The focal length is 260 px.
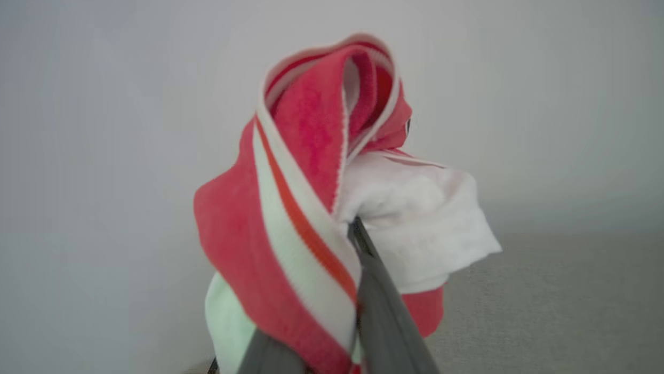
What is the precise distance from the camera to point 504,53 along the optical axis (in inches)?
12.51

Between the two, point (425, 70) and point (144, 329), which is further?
point (144, 329)

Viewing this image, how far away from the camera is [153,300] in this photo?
491mm

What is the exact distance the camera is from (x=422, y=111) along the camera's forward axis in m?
0.399

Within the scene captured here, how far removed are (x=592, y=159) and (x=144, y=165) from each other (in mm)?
727

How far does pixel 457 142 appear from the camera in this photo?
41.7cm

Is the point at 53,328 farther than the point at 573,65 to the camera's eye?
Yes

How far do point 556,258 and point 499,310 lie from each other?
11.7cm

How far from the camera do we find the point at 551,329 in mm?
284

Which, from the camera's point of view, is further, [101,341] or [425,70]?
[101,341]

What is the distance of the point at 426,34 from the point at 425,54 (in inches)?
0.95

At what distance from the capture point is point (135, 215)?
453 millimetres

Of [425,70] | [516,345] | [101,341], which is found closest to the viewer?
[516,345]

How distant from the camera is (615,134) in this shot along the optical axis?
341 mm

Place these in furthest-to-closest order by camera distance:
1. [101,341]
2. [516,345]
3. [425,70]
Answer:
[101,341], [425,70], [516,345]

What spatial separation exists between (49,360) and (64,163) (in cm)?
31.3

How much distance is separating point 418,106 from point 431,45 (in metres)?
0.088

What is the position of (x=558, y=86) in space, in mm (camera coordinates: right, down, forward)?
(293, -130, 324)

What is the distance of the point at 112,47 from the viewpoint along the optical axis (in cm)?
40.0

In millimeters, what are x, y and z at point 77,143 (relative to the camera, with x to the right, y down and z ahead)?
(-385, -66, 378)

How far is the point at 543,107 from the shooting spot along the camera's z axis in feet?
1.139

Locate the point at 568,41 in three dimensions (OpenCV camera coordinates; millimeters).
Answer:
(280, -171, 290)

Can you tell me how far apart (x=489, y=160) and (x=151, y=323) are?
674 millimetres
